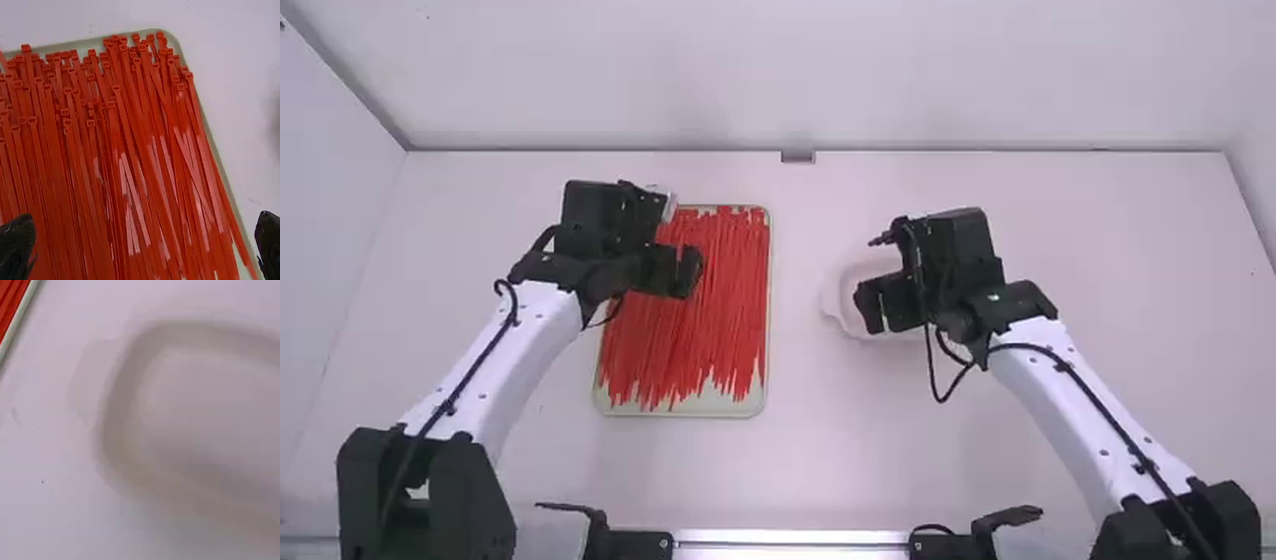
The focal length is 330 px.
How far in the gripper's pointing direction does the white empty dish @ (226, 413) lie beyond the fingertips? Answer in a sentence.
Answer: For the fingertips to be even with the white empty dish @ (226, 413), the arm must advance 15.0 centimetres.
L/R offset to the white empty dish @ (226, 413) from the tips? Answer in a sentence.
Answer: The left-right offset of the white empty dish @ (226, 413) with respect to the end effector is 7.5 centimetres right.
